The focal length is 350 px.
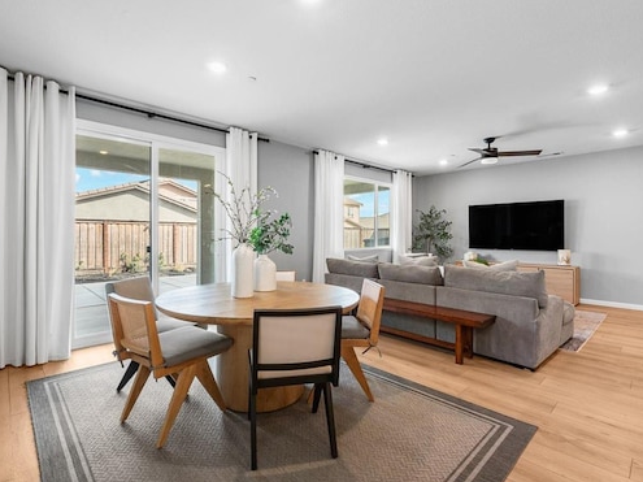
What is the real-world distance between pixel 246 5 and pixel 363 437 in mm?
2558

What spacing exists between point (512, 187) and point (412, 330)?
4.40m

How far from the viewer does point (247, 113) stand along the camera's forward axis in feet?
12.4

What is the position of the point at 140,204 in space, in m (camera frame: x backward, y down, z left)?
(-3.73, -0.40, 2.00)

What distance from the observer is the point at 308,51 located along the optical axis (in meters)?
2.49

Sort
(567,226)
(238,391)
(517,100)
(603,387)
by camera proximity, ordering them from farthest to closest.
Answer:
1. (567,226)
2. (517,100)
3. (603,387)
4. (238,391)

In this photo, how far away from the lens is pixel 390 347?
3551mm

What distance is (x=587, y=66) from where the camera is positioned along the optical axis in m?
2.74

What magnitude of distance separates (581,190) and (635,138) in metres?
1.16

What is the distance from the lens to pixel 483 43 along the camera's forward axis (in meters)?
2.41

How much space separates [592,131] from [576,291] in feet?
8.17

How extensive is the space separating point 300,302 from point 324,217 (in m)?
3.31

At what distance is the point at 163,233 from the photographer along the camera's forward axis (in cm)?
388

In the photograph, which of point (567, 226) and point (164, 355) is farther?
point (567, 226)

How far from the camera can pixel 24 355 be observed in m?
2.84

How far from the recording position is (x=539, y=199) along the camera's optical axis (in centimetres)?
633

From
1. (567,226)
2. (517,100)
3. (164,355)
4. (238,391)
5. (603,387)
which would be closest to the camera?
(164,355)

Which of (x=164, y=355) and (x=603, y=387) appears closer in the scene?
(x=164, y=355)

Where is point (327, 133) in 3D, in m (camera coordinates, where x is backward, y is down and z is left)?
(-4.59, -1.43, -0.08)

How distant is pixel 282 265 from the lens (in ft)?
16.8

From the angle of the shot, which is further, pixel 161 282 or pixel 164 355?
pixel 161 282

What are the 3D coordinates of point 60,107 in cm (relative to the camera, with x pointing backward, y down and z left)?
(-300, -120, 235)

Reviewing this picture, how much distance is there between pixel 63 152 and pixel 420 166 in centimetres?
581
